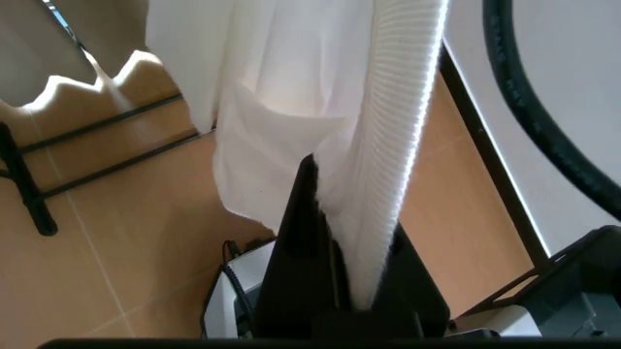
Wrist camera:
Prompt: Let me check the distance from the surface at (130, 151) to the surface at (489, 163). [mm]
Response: 1574

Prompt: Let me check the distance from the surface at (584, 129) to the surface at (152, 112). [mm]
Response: 1586

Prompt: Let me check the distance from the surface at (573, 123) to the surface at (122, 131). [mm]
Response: 1657

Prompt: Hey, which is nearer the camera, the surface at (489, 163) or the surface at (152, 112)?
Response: surface at (152, 112)

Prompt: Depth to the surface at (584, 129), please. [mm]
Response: 1139

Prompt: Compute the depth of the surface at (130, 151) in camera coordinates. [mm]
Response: 1144

